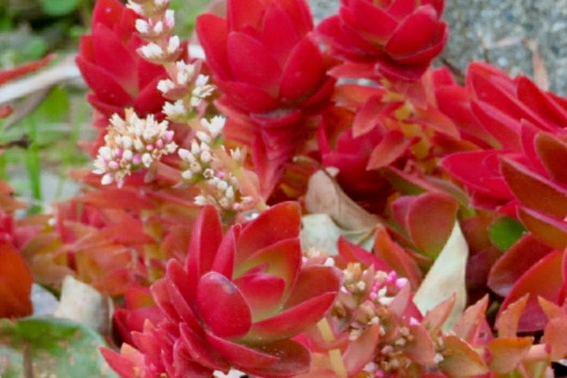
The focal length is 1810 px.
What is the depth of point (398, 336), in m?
0.470
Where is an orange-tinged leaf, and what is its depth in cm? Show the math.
Location: (536, 287)
Edges: (519, 329), (558, 251)
Apparent size = √((558 - 519)² + (329 - 251)²) = 87 px
Real size ≈ 2.6 cm
Depth = focal length · real size / apparent size = 1810 · 2.6 / 87 = 54.1 cm
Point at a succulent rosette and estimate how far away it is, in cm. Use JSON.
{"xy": [267, 73], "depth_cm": 57.6}
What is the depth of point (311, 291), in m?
0.445
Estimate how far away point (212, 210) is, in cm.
44.0
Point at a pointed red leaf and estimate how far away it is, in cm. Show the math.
Location: (222, 306)
Edges: (203, 275), (241, 336)
Apparent size = √((241 - 203)² + (336 - 275)²) = 72 px
Real size ≈ 1.7 cm
Depth = focal length · real size / apparent size = 1810 · 1.7 / 72 = 42.7 cm
